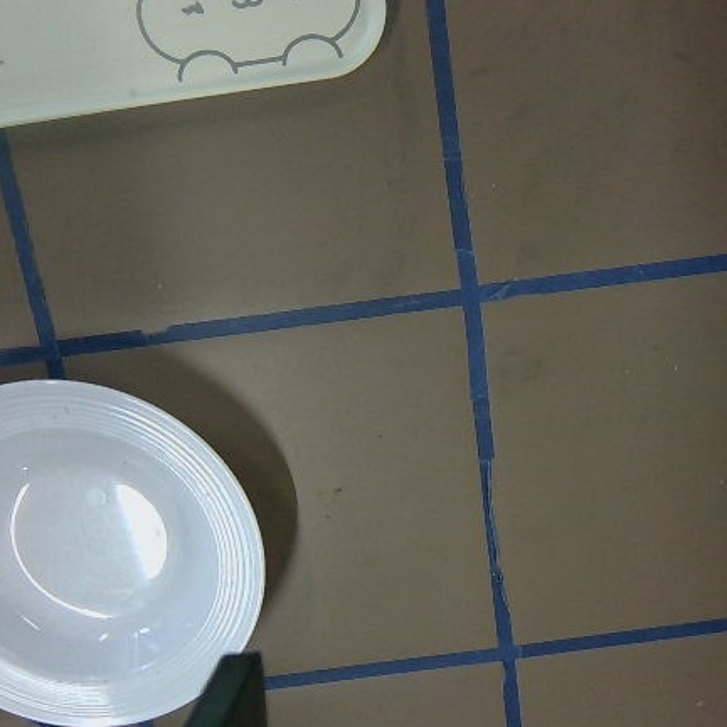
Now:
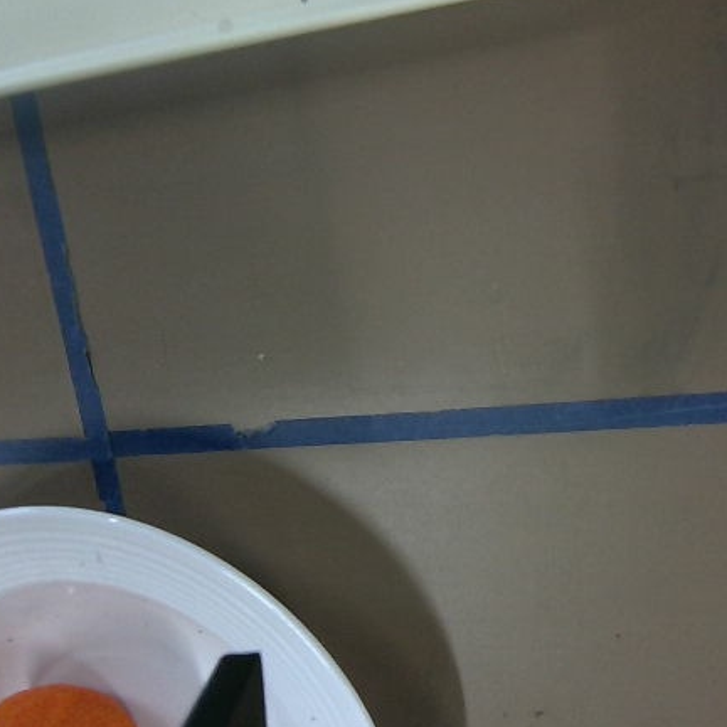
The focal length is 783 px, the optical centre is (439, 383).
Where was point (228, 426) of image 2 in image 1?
[138, 331]
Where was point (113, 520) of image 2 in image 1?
[78, 384]
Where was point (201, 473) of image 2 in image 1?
[122, 362]
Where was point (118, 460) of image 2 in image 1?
[64, 358]
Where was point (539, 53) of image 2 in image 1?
[313, 114]
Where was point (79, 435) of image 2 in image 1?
[37, 343]
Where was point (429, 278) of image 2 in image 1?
[260, 237]
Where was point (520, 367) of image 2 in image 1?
[315, 285]
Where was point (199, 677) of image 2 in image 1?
[125, 494]
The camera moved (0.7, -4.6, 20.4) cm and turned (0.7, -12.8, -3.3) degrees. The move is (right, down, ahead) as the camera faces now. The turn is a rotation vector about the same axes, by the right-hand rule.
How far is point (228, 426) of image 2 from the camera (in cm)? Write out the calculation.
Match in image 1: (138, 331)
Lens distortion: small
With the camera's turn undone = (138, 331) rotated by (-0.7, 12.8, 3.3) degrees = (329, 332)
Shift in x = 329 − 228 = 101 px
Pixels from centre = 329 − 439 = -110 px
Depth = (focal length × move right − pixels from centre × move ahead) / shift = (783 × 0.7 − (-110) × 20.4) / 101 = (548.1 − (-2244)) / 101 = 2792.1 / 101 = 27.6 cm
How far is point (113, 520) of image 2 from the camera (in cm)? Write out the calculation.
Match in image 1: (78, 384)
Lens distortion: small
With the camera's turn undone = (78, 384) rotated by (-0.7, 12.8, 3.3) degrees = (273, 379)
Shift in x = 273 − 113 = 160 px
Pixels from centre = 273 − 439 = -166 px
Depth = (focal length × move right − pixels from centre × move ahead) / shift = (783 × 0.7 − (-166) × 20.4) / 160 = (548.1 − (-3386.4)) / 160 = 3934.5 / 160 = 24.6 cm
